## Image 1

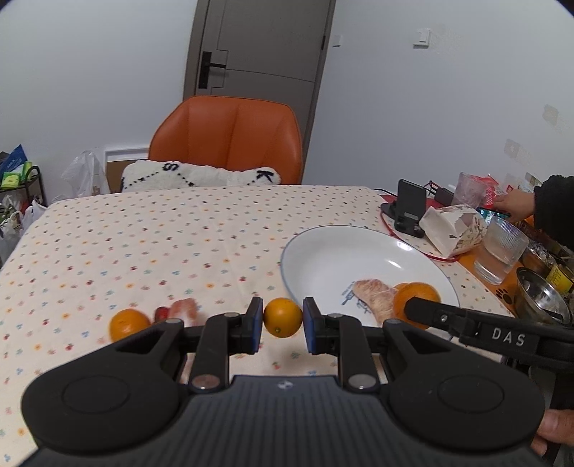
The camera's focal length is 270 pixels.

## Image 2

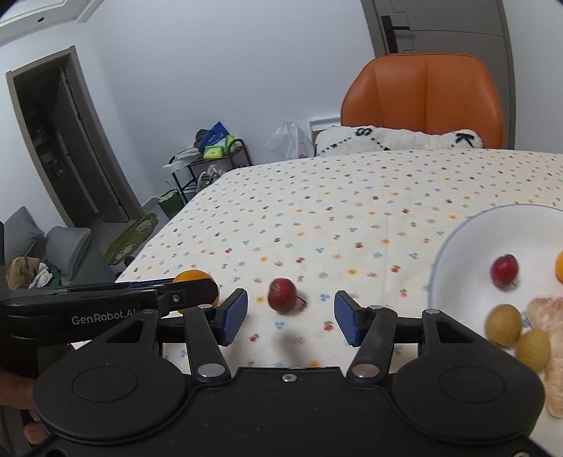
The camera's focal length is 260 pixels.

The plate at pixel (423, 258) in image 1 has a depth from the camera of 320 mm.
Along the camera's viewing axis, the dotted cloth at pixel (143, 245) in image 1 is 315 mm out.
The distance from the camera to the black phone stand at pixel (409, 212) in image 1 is 476 mm.
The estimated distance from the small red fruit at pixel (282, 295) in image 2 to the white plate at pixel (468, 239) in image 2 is 148 mm.
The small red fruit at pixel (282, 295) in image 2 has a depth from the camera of 195 mm.
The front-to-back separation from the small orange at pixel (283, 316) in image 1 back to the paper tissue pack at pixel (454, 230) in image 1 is 246 mm.
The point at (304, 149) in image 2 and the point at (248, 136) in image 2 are 518 mm apart.
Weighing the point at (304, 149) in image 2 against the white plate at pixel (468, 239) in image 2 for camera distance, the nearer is the white plate at pixel (468, 239) in image 2.
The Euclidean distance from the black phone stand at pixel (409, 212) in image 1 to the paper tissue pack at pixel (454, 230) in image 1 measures 107 mm.
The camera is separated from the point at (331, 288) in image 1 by 298 mm.
